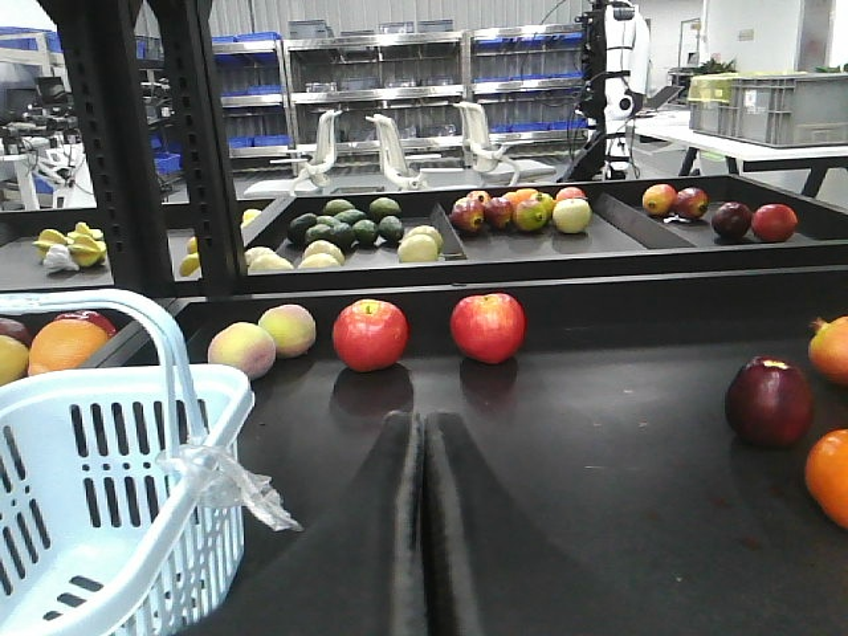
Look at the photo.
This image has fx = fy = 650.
Is the red round fruit seen at (486, 323) thinner than 0.2 m across? True or false? true
Getting the basket handle to the red round fruit seen at (486, 323) means moving it which way on screen, right or left? right
The location of the basket handle seen at (163, 330): how do I move the dark red apple seen at (775, 219) there, using the camera's left/right, up/down and forward/back? (Unit: m) 0.829 m to the left, 0.169 m down and 0.887 m back
Down or up in the picture: which way must the dark red apple go to end up at the red round fruit seen at (486, 323)? down
If the robot picked up the basket handle and carried it to the red round fruit seen at (486, 323), would that object end up farther from the camera or closer to it than where it started? farther
